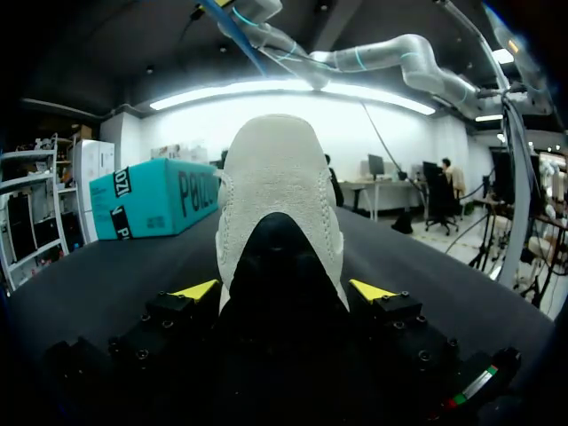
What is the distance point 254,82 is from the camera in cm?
241.3

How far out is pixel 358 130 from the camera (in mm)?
3235

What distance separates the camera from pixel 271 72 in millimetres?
2483

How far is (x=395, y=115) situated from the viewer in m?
3.235

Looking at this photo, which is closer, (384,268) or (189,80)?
(384,268)

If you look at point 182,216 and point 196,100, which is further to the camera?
point 196,100

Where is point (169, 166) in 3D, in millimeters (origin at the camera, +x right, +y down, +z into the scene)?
(-230, -103, 315)

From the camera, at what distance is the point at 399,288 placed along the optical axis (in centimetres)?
12.7

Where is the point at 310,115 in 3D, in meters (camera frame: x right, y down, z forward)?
(0.475, -1.900, 3.109)

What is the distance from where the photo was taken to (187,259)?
0.726 feet

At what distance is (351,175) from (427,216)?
1748 mm

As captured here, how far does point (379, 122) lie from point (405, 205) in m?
1.923

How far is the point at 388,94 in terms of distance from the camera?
8.674 ft

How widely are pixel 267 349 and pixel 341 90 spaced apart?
3828 mm

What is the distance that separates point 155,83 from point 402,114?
5145 mm

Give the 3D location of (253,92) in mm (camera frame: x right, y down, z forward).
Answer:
(-589, -2351, 2928)

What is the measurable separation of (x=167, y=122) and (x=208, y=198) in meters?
3.598

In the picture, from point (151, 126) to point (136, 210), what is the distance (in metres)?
3.949

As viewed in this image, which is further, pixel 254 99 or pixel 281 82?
pixel 254 99

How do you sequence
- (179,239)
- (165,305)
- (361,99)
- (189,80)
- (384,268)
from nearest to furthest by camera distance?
(165,305), (384,268), (179,239), (189,80), (361,99)

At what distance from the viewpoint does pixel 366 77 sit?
2451 mm

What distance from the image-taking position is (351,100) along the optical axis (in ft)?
10.213

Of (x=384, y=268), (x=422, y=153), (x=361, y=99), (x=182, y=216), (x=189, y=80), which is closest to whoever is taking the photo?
(x=384, y=268)
